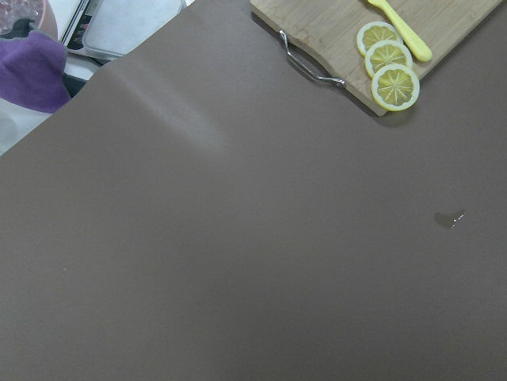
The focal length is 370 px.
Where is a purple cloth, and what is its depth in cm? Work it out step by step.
Position in the image: (32, 61)
Endpoints: (34, 31), (34, 109)
Span in the image = 109 − 31 = 78 px
Actual span ≈ 12.1 cm
Distance = focal length × actual span ÷ span in the image = 370 × 12.1 ÷ 78 = 57.4 cm
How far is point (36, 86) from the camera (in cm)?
57.5
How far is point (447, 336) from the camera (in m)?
0.39
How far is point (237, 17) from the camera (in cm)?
51.8
